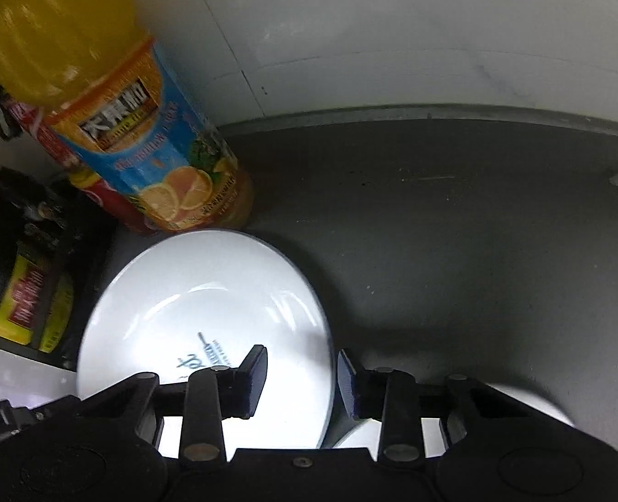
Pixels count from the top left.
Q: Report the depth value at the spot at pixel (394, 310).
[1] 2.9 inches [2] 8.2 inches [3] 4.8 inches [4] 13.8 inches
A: [2]
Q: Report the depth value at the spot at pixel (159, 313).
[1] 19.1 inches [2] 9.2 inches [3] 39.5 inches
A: [2]
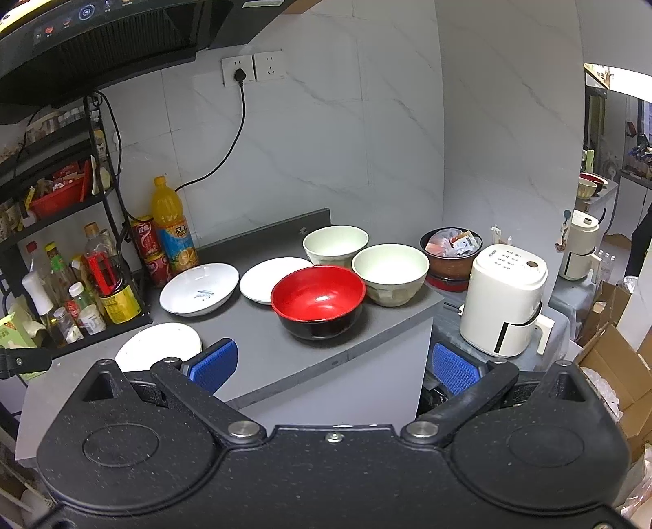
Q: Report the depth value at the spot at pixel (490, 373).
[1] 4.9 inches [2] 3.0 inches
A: [2]
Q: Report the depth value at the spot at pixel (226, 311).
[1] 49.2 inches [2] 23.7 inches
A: [2]
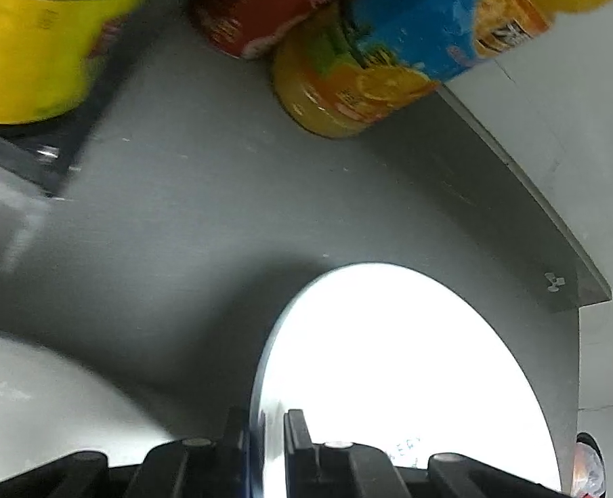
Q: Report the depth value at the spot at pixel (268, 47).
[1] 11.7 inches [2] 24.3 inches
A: [1]
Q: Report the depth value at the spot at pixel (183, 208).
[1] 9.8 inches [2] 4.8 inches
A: [1]
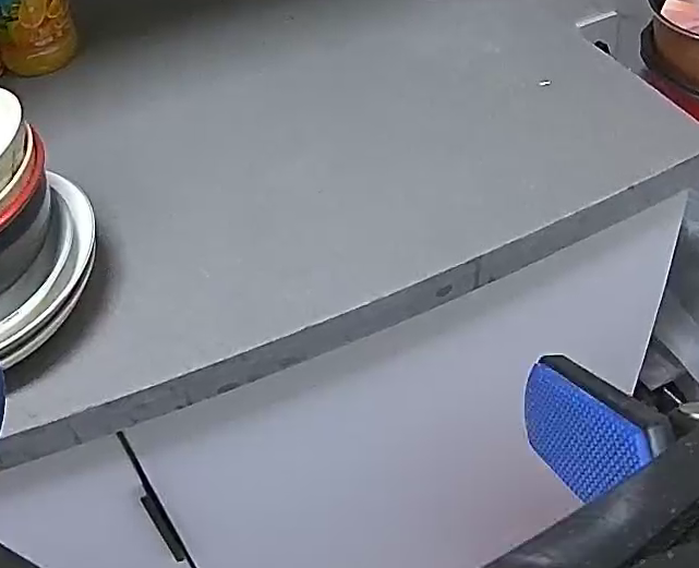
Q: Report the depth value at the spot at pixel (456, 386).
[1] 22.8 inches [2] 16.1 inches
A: [1]
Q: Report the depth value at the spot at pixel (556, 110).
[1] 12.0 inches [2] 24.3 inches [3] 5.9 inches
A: [2]
